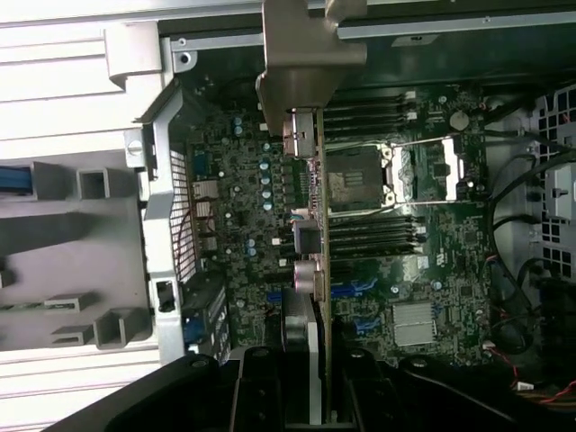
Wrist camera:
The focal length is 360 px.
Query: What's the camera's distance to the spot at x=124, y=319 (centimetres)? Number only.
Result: 35.4
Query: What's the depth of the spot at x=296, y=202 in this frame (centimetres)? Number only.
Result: 36.6
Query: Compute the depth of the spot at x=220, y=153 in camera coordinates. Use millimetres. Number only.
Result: 363
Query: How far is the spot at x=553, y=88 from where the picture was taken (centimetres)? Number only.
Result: 35.2
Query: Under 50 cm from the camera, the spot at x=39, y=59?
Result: yes
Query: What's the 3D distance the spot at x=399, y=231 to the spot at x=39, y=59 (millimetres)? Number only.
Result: 422
